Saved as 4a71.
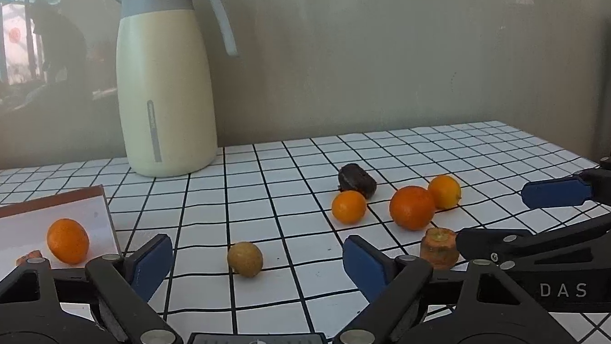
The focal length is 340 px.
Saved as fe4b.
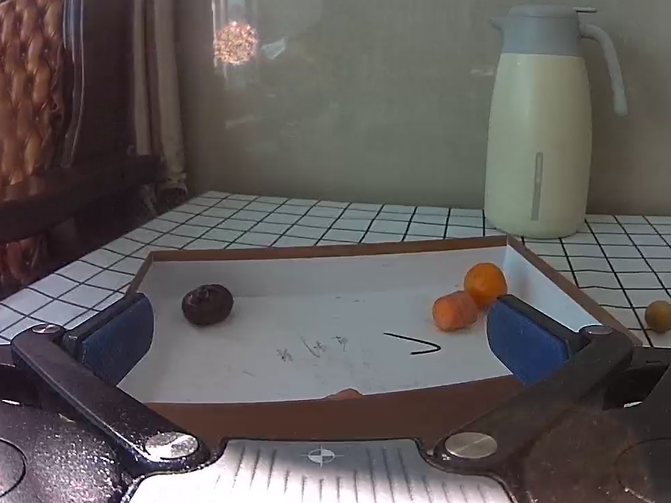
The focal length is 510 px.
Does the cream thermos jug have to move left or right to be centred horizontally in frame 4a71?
right
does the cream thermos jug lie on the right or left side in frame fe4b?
right
